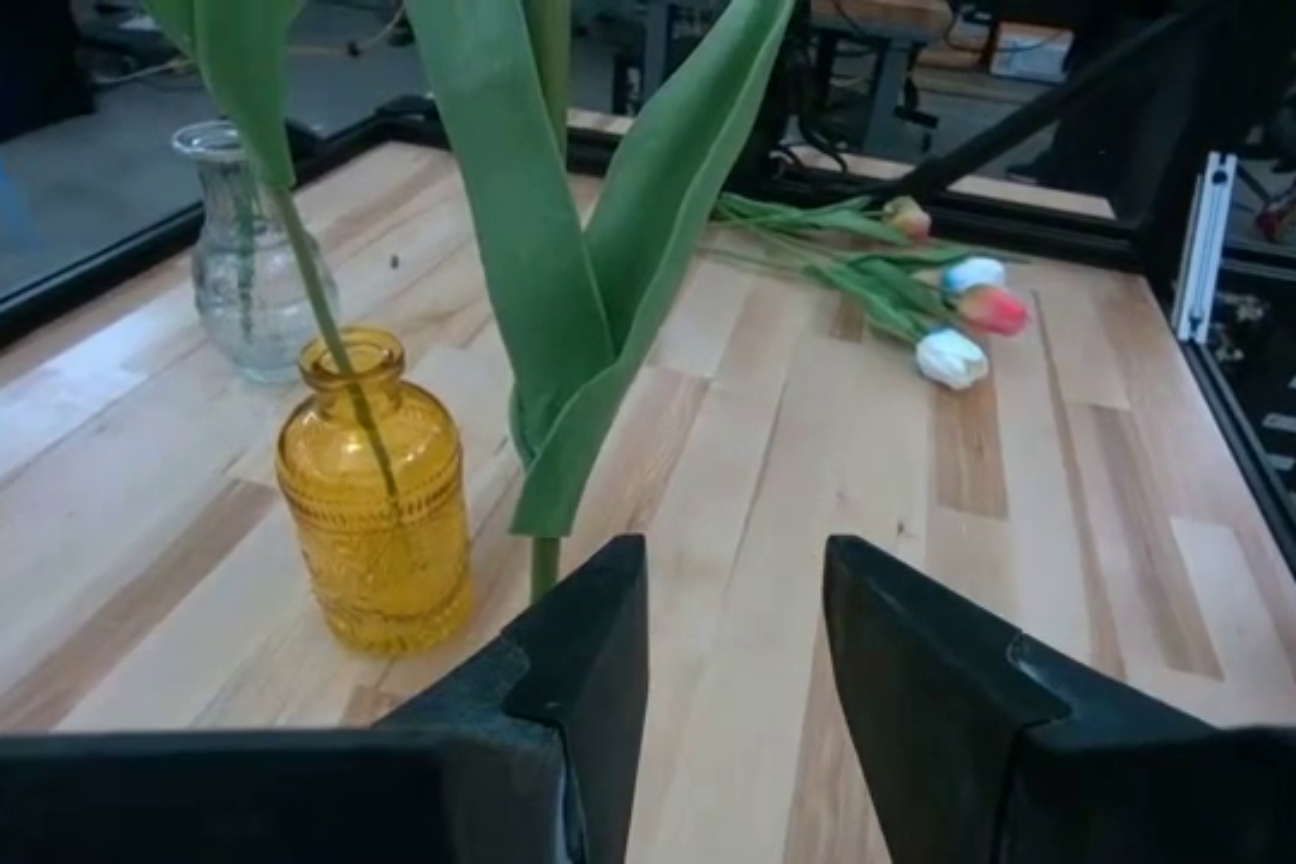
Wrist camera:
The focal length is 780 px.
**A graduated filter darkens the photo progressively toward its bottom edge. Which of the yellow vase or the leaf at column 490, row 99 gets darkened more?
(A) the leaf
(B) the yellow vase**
B

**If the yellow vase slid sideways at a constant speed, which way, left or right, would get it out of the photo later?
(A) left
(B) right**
B

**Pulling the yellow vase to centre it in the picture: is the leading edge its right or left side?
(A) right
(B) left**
A

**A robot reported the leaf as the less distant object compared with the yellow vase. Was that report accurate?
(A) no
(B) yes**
B

